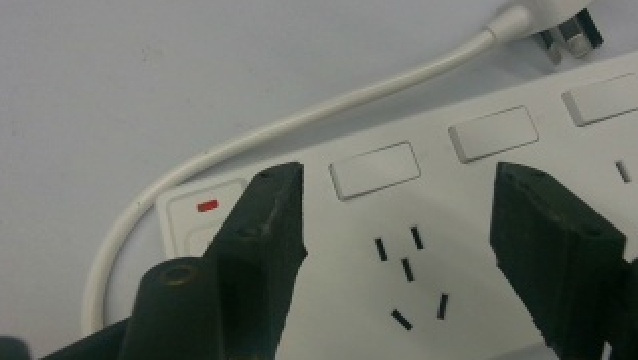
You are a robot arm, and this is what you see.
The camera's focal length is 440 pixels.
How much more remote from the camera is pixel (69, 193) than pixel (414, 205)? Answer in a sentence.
Compared with pixel (414, 205), pixel (69, 193) is farther from the lens by 4.3 centimetres.
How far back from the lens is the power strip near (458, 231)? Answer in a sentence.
The camera depth at the power strip near (458, 231) is 14.4 centimetres.
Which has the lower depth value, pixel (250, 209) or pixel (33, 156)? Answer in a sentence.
Comparing how far pixel (250, 209) and pixel (33, 156) are from the camera, the nearer is pixel (250, 209).
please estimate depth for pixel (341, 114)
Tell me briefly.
Looking through the camera, pixel (341, 114) is about 18.5 centimetres away.
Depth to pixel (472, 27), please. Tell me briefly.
Pixel (472, 27) has a depth from the camera of 18.9 centimetres.
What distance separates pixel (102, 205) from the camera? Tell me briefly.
Pixel (102, 205) lies at roughly 18.8 centimetres from the camera.
